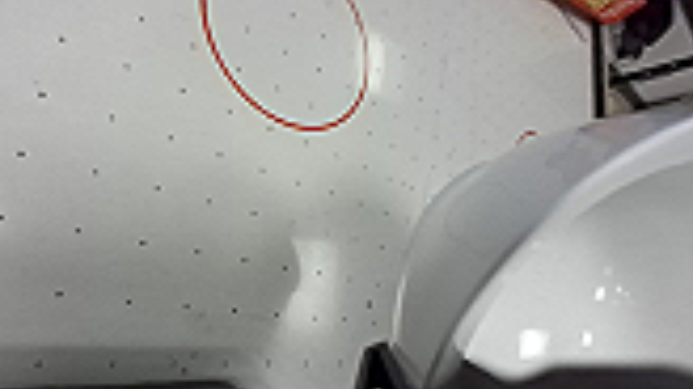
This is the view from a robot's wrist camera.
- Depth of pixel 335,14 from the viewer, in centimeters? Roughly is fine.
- 26 centimeters
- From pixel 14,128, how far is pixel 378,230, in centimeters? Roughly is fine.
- 20 centimeters
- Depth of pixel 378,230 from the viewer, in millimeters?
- 269 millimeters
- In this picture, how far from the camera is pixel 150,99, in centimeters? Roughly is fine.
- 18 centimeters
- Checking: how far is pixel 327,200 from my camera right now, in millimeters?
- 241 millimeters
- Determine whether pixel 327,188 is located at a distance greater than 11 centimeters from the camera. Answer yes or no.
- yes
